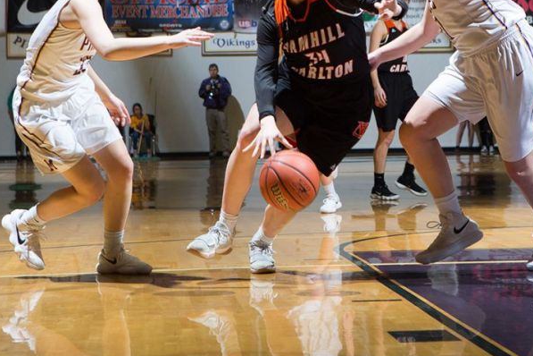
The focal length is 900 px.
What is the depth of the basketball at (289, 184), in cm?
391.2
